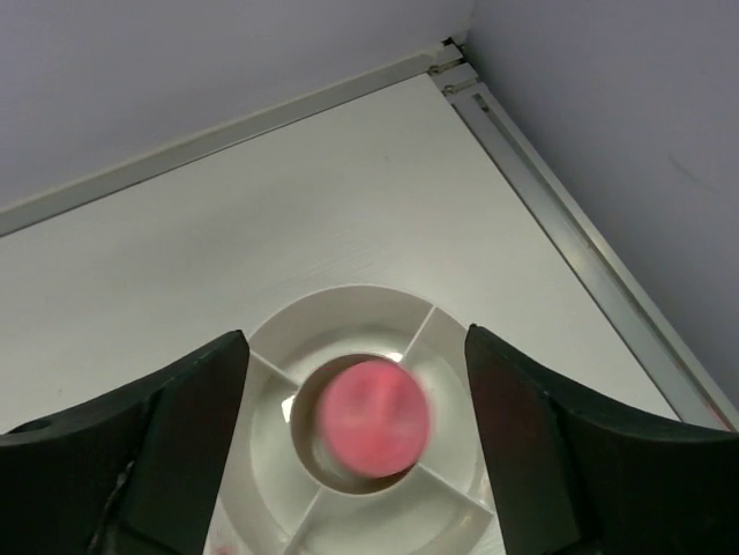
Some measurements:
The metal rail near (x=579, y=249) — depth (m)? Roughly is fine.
0.38 metres
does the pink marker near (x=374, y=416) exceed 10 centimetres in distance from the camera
yes
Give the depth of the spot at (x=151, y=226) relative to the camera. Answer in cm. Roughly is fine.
37 centimetres
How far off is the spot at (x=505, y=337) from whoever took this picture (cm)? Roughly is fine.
34 centimetres
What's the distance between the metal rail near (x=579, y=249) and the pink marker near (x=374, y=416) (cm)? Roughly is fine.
29 centimetres
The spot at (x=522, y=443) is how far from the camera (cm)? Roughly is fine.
10 centimetres
